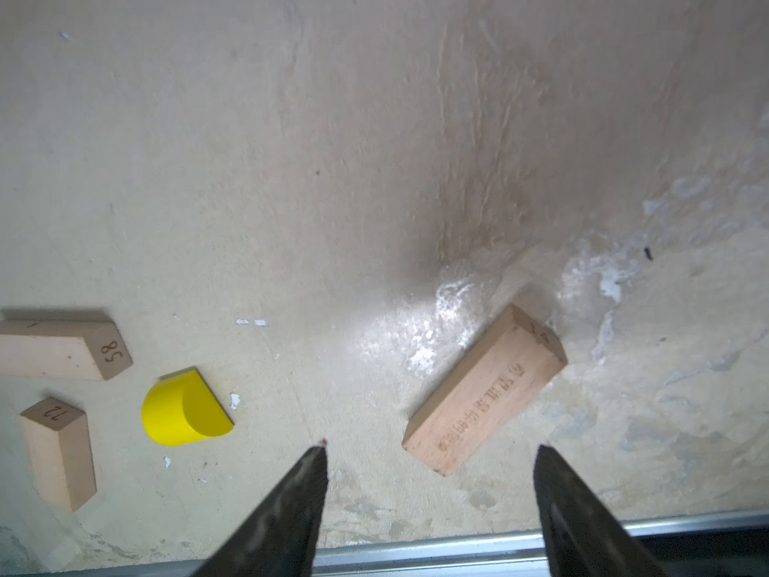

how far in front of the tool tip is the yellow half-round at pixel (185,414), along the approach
~5.1 cm
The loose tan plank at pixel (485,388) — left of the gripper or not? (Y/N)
N
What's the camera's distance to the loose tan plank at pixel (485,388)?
~12.3 cm
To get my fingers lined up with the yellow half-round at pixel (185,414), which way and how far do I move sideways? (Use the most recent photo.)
11.6 cm to the left
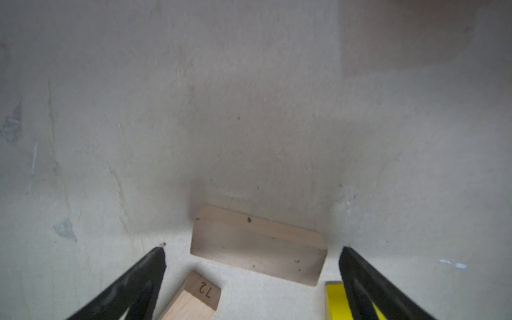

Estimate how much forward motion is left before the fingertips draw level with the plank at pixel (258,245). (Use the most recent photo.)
~0.8 cm
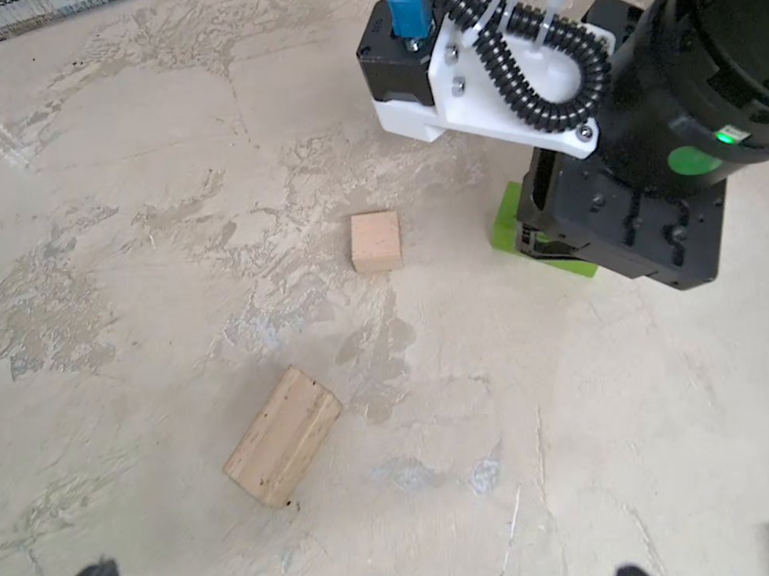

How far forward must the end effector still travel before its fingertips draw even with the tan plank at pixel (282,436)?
~13.7 cm
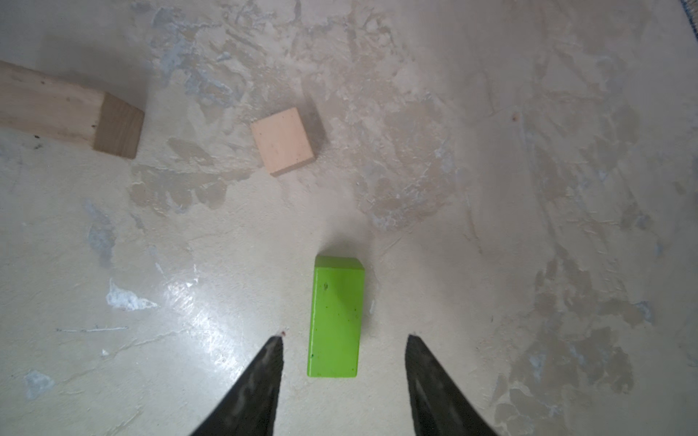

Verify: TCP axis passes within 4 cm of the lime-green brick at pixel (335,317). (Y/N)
Y
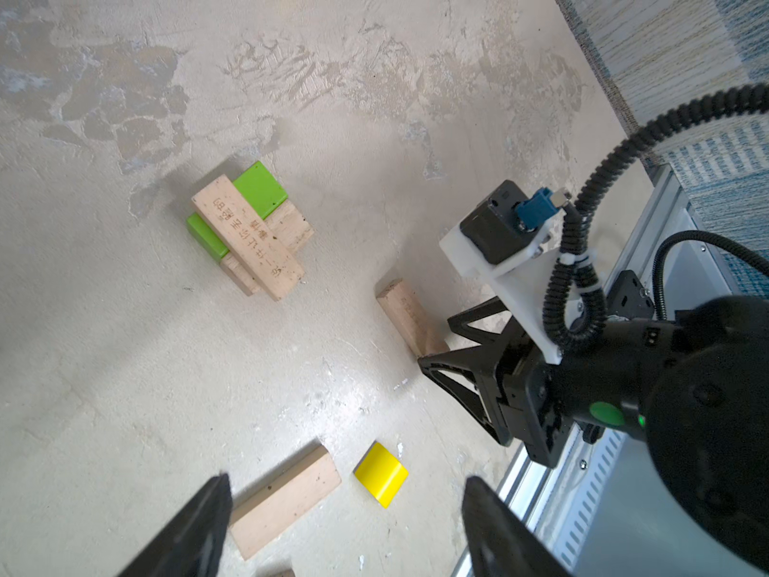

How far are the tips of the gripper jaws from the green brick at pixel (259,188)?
~17.1 cm
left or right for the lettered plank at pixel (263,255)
left
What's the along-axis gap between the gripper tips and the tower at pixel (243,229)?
~12.5 cm
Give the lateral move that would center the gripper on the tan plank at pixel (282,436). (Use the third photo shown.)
3.9 cm to the left
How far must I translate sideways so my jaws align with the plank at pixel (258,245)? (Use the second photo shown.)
0.4 cm to the right
